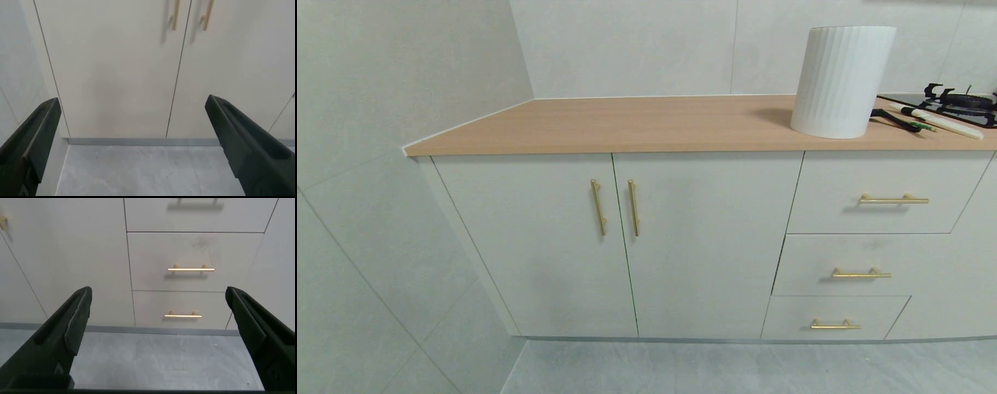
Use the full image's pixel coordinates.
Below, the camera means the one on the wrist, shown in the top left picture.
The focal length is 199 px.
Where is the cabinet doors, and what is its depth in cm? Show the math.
Pixel: (114, 67)
Edge pixels: (53, 69), (177, 69)
Size in pixels = 177 - 53 = 124 px
Physical size: about 38.0 cm
Distance from the camera = focal length * physical size / size in pixels = 199 * 38.0 / 124 = 61.0 cm
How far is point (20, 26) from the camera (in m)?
0.500
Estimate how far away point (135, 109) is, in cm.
70.7
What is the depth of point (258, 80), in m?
0.630
